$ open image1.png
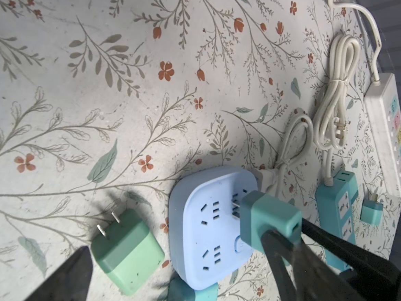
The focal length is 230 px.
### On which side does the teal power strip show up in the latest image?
right

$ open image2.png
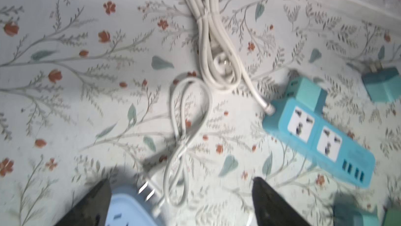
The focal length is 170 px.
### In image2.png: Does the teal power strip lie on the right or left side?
right

